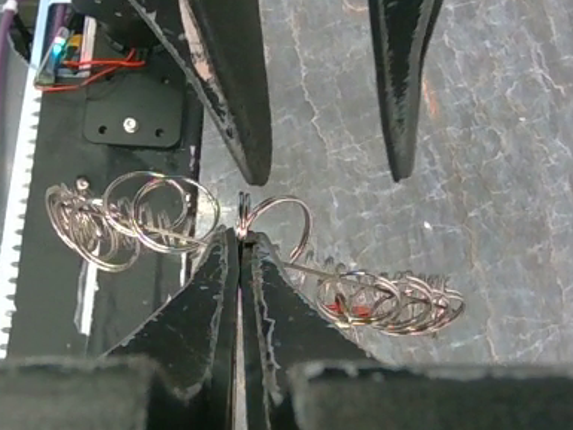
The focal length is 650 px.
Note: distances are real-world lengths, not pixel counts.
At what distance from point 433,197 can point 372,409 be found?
43.4 cm

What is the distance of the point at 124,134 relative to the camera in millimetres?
441

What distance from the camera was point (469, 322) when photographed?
441mm

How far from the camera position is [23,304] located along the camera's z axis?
0.423 m

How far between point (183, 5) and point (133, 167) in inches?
13.05

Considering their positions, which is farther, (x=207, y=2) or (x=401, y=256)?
(x=401, y=256)

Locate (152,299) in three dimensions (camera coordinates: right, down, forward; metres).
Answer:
(-0.090, 0.056, 0.431)

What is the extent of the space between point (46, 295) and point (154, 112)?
14.4 centimetres

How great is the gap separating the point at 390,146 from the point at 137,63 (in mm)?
335

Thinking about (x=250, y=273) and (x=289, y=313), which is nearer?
(x=289, y=313)

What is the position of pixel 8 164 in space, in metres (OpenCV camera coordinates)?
(-0.196, -0.036, 0.441)

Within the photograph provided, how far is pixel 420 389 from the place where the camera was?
0.034 metres

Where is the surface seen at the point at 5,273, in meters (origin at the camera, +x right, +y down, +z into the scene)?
(-0.191, 0.039, 0.427)

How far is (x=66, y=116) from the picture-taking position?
447 mm

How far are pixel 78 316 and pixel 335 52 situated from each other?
260mm

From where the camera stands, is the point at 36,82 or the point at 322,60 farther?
the point at 322,60

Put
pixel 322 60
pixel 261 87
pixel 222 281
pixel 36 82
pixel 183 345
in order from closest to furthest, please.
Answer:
pixel 183 345
pixel 222 281
pixel 261 87
pixel 36 82
pixel 322 60

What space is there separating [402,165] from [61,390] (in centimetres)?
13.0

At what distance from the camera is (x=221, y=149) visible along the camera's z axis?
454 millimetres

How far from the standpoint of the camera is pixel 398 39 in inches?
4.92

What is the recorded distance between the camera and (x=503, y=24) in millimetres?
482

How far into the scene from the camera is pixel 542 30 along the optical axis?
48.2cm

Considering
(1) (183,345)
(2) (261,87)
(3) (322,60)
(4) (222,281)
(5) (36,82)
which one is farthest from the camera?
(3) (322,60)
